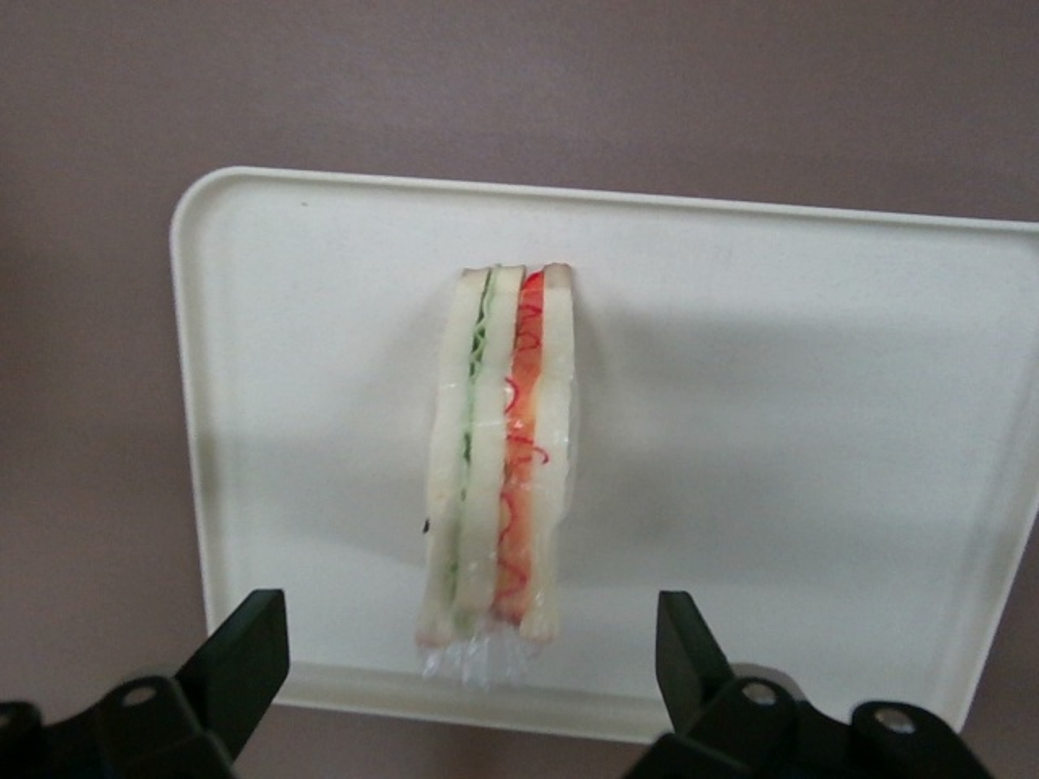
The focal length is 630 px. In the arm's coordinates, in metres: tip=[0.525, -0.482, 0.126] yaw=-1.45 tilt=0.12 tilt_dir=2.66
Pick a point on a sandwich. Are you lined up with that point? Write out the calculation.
Sandwich: at (500, 455)
Spot straight below the gripper: (497, 513)
Gap right in the picture ~ 0.001 m
Gap up in the picture ~ 0.018 m
Picture right, in the arm's axes = (cos(yaw), sin(yaw)) = (cos(-1.45), sin(-1.45)) = (0.121, -0.993)
Picture up, in the arm's axes = (-sin(yaw), cos(yaw)) = (0.993, 0.121)
Move = gap right * picture right + gap up * picture up = 0.001 * (0.121, -0.993) + 0.018 * (0.993, 0.121) = (0.018, 0.001) m
Goal = tip + move = (0.525, -0.482) + (0.018, 0.001) = (0.543, -0.481) m
Length of the move = sqrt(0.018**2 + 0.001**2) = 0.018 m
Lined up (within 0.02 m)? 0.018 < 0.02, so yes
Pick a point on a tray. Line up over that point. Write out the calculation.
Tray: at (812, 487)
Spot straight below the gripper: (497, 513)
Gap right in the picture ~ 0.134 m
Gap up in the picture ~ -0.021 m (measured in the arm's xy plane; from this camera angle, the point appears above the landing spot)
Picture right, in the arm's axes = (cos(yaw), sin(yaw)) = (cos(-1.45), sin(-1.45)) = (0.121, -0.993)
Picture up, in the arm's axes = (-sin(yaw), cos(yaw)) = (0.993, 0.121)
Move = gap right * picture right + gap up * picture up = 0.134 * (0.121, -0.993) + (-0.021) * (0.993, 0.121) = (-0.005, -0.136) m
Goal = tip + move = (0.525, -0.482) + (-0.005, -0.136) = (0.520, -0.618) m
Length of the move = sqrt((-0.005)**2 + (-0.136)**2) = 0.136 m
Lined up before moving (within 0.02 m)? 0.136 >= 0.02, so no
